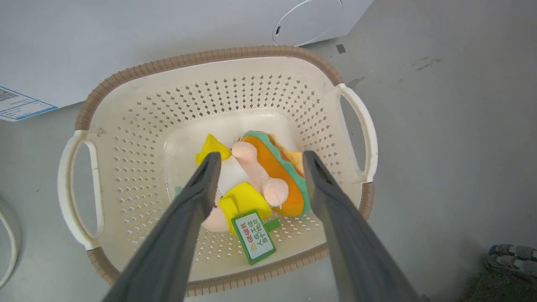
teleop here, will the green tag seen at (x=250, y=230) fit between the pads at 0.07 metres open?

yes

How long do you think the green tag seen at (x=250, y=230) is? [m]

0.052 metres

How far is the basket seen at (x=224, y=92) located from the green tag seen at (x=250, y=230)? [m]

0.194 metres

